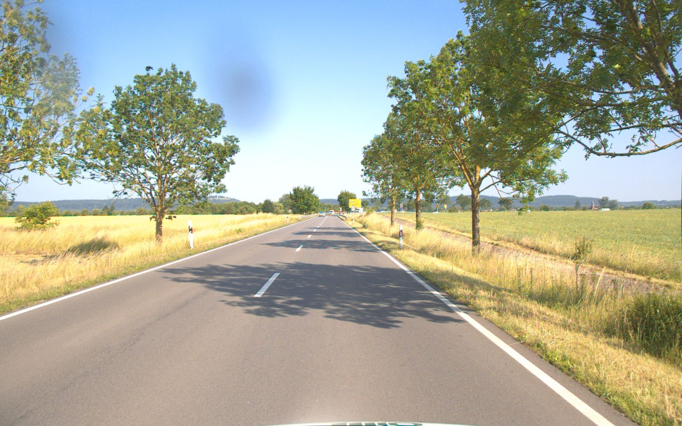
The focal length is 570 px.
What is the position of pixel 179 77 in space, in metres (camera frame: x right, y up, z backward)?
(-7.94, 5.98, -27.21)

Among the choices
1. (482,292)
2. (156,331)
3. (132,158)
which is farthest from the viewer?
(132,158)

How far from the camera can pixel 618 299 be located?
34.3 ft

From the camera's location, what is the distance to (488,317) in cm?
852

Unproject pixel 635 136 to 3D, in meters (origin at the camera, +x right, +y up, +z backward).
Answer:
(4.07, 0.98, -8.08)

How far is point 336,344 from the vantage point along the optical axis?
6666 mm

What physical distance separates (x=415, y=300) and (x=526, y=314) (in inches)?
80.1

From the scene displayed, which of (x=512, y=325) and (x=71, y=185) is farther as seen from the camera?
(x=71, y=185)

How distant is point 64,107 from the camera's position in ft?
43.7

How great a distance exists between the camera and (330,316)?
27.7 ft

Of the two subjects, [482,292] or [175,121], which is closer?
[482,292]

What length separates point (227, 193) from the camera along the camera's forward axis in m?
27.4

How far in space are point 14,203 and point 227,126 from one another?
1510 centimetres

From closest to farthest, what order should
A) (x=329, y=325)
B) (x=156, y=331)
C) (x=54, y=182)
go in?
(x=156, y=331)
(x=329, y=325)
(x=54, y=182)

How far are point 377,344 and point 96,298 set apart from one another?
5910 millimetres

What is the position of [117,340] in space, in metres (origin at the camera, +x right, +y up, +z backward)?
(-2.70, -1.48, -6.76)

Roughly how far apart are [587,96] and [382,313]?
4.57 metres

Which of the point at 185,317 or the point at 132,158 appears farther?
the point at 132,158

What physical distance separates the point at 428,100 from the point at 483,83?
40.2 feet

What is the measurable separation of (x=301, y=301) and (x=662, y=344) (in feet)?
18.0

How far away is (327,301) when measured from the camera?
9.93 metres

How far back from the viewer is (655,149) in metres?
7.93

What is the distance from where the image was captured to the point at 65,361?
591 cm
